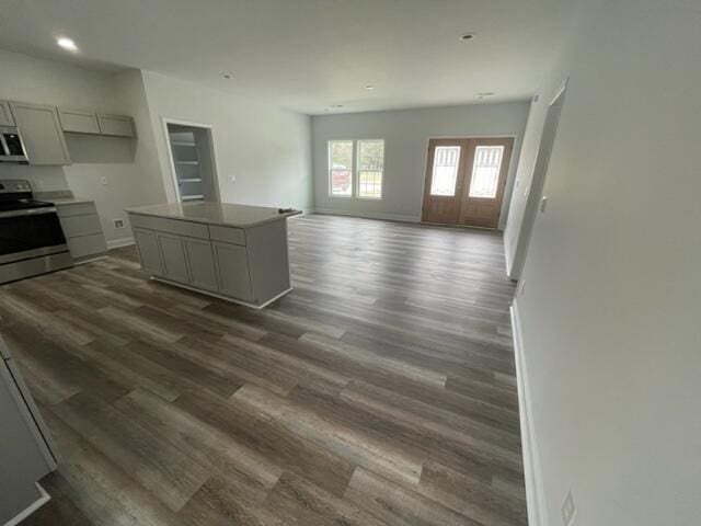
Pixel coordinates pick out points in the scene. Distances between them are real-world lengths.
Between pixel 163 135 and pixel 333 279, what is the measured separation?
3.85m

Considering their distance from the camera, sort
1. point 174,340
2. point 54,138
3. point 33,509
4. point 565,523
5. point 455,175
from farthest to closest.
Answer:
point 455,175, point 54,138, point 174,340, point 33,509, point 565,523

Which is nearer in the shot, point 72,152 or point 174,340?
point 174,340

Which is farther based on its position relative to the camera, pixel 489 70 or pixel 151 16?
pixel 489 70

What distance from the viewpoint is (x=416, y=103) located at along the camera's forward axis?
6250 millimetres

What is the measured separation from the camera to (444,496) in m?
1.34

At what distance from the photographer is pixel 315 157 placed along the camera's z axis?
8.44 meters

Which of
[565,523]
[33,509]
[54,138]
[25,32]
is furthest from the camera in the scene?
[54,138]

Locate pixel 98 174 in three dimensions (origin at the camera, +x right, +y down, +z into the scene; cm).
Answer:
(-424, -148, 461)

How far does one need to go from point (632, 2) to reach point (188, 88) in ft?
19.2

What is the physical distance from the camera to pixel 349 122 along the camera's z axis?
7.66m

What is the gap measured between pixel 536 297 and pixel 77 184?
21.1ft

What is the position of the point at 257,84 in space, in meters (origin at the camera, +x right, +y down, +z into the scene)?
(-1.68, -3.24, 5.00)

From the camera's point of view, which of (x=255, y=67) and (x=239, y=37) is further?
(x=255, y=67)

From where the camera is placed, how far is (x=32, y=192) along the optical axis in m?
3.97

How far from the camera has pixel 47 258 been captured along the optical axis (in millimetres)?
3824

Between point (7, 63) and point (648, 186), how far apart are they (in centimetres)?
661

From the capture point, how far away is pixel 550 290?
1.69 m

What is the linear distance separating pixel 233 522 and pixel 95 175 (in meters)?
5.66

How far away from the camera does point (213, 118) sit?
213 inches

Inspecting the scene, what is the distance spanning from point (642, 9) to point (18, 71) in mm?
6484

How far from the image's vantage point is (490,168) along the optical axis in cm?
661

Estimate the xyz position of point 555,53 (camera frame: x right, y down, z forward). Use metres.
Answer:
(2.39, -2.44, 3.20)
